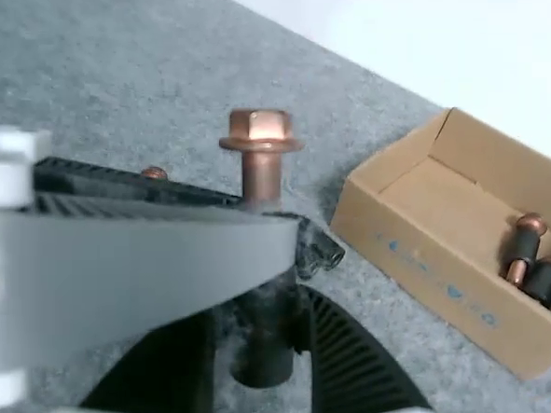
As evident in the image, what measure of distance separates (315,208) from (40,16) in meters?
0.411

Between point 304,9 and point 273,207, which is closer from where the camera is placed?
point 273,207

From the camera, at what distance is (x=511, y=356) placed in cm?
23.8

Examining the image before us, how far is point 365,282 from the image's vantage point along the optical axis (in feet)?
0.903

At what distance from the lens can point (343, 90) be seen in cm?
47.8

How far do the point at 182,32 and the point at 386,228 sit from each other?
393 millimetres

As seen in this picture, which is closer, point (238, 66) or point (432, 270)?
point (432, 270)

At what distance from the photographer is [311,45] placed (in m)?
0.530

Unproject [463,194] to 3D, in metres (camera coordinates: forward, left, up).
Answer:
(0.362, -0.164, 0.011)

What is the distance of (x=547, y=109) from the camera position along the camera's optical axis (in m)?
0.404

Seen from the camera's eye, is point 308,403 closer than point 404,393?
No

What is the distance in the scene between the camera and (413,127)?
0.441 metres

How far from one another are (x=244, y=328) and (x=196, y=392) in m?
0.027

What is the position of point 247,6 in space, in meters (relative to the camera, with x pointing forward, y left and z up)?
(0.569, 0.037, 0.268)

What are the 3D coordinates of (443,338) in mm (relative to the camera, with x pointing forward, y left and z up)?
(252, -102, -80)

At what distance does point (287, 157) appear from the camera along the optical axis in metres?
0.365

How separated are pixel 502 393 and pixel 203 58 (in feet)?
1.394

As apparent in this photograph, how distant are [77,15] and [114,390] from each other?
547 millimetres

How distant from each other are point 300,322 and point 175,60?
41.7 centimetres

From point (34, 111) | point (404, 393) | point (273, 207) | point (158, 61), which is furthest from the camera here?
point (158, 61)

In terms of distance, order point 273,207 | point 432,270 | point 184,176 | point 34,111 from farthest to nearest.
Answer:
point 34,111
point 184,176
point 432,270
point 273,207

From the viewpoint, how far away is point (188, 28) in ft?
1.763

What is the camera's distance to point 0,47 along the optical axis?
42.9 centimetres
